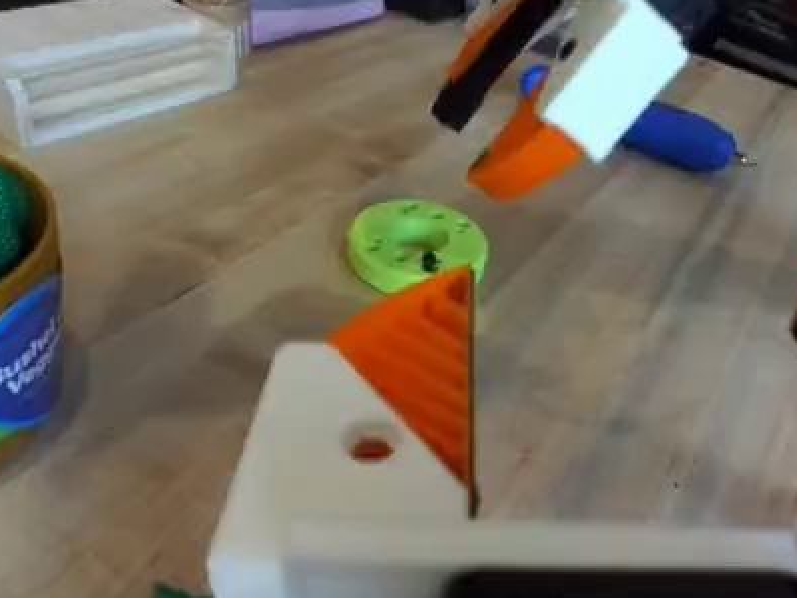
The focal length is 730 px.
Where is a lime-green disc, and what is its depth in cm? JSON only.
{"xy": [412, 237], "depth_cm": 47.9}
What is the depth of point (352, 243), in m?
0.455
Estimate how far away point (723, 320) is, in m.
0.482
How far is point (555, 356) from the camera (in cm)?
42.6
